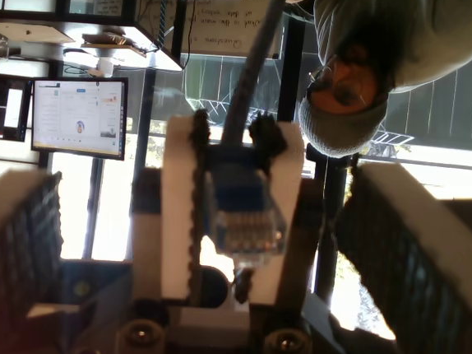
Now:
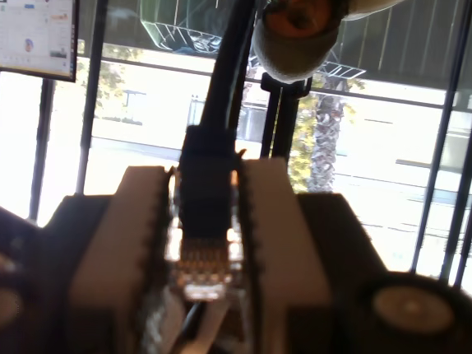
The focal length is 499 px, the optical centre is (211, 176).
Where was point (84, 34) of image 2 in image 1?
[132, 113]
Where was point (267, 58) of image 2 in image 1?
[314, 135]
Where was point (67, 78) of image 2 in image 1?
[116, 157]
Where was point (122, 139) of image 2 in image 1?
hidden
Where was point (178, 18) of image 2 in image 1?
[221, 94]
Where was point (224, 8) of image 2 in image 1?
[265, 82]
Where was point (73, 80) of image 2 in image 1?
[122, 158]
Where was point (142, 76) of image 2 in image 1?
hidden
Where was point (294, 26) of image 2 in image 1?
[341, 103]
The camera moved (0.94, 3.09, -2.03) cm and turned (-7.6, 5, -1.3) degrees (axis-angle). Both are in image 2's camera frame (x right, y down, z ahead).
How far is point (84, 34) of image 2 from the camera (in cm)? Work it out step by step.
In image 1: (132, 113)
Lens distortion: small
Without the rotation = (132, 113) rotated by (7.6, -5, 1.3) degrees = (86, 40)
Parallax in y = 40 - 34 = 6 px, too small to triangulate
Depth by eye: about 250.0 cm
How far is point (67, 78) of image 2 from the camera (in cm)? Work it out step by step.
In image 1: (116, 157)
Lens distortion: small
Without the rotation = (116, 157) rotated by (7.6, -5, 1.3) degrees = (69, 86)
Parallax in y = 86 - 78 = 8 px, too small to triangulate
Depth by eye: about 195.3 cm
